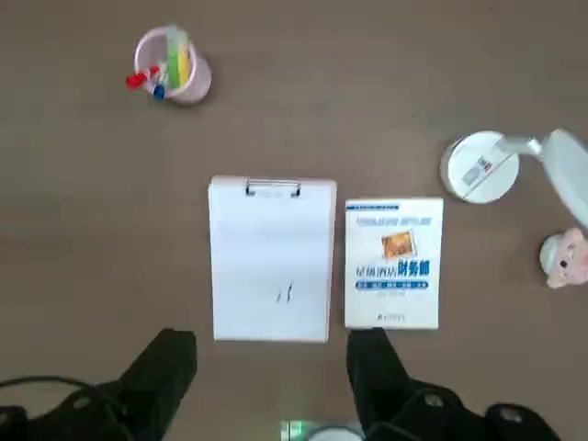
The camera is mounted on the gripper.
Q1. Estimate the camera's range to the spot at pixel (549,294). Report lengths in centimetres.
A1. 65.9 centimetres

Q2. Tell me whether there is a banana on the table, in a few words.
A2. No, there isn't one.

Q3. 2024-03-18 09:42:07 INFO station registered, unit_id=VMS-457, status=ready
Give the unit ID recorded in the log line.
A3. The unit ID is VMS-457.

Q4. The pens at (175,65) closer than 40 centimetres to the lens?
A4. no

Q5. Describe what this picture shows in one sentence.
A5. Two black gripper parts reach in over a brown table holding a clipboard with white paper, a book with Chinese text on its cover, a cup of pens, a white lamp-like object and a pink animal figure.

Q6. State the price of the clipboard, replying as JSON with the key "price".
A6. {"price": "can't tell from the photo"}

